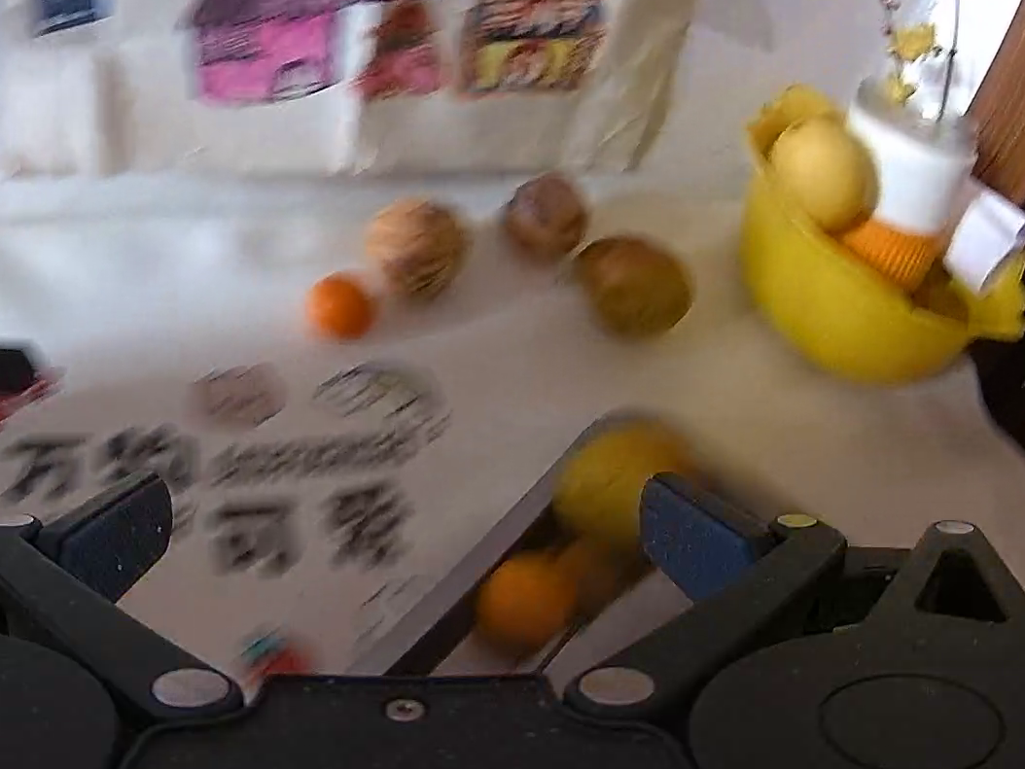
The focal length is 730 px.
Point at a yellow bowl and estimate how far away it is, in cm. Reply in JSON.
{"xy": [853, 324], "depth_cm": 34.4}
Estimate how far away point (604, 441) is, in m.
0.291
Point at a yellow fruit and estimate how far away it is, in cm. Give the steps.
Location: (604, 477)
Opposite edges: (582, 537), (656, 422)
Size in the image = √((656 - 582)² + (537 - 422)²) = 137 px
Physical size ≈ 5.7 cm
Depth = focal length × physical size / size in the image = 730 × 5.7 / 137 = 30.4 cm
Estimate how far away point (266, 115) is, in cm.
36.9
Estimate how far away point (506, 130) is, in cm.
41.2
